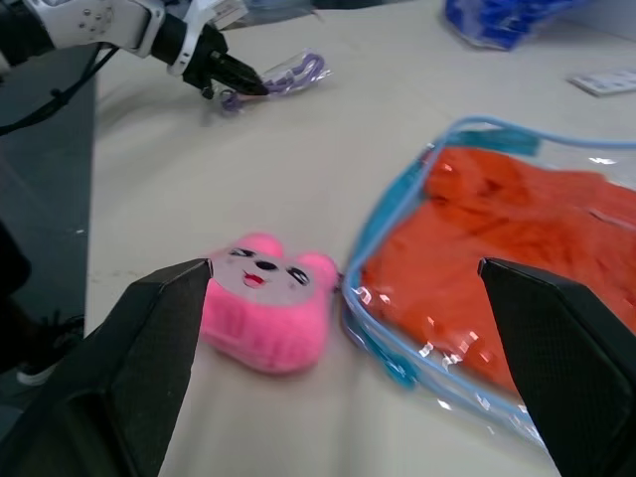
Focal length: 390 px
In camera coordinates, pixel x=141, y=461 has a depth of 2.4 inches.
The vector from pixel x=119, y=318 to pixel x=339, y=399 has a length of 7.2 inches.
Between pixel x=373, y=403 and pixel x=313, y=69, the one that lies farther from the camera is pixel x=313, y=69.
The distance between the camera and pixel x=339, y=399 comes out to 8.8 inches.
The straight-line distance between pixel x=478, y=210 and pixel x=373, y=403 is 6.7 inches.
